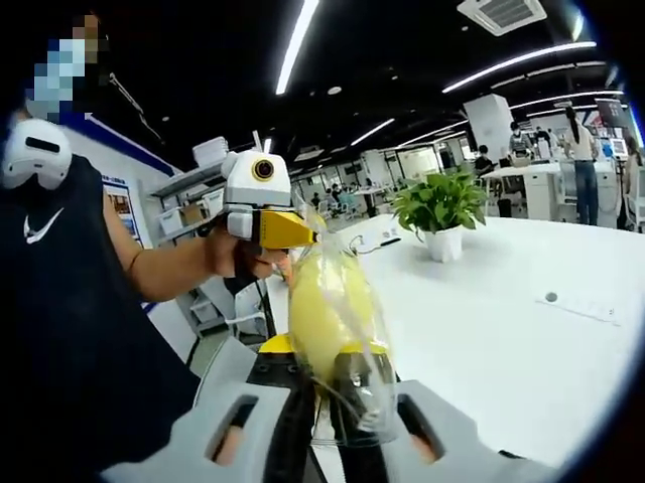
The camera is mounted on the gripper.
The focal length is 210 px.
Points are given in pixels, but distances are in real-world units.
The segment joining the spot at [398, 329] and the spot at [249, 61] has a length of 2.68 m.
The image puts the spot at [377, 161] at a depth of 5.72 m.
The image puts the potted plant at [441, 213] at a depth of 0.58 m.
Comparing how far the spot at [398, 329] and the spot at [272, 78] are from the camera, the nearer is the spot at [398, 329].
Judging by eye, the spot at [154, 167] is 2.16 m from the camera.
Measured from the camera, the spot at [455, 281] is 0.55 m away.
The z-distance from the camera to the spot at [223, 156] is 2.06 m.
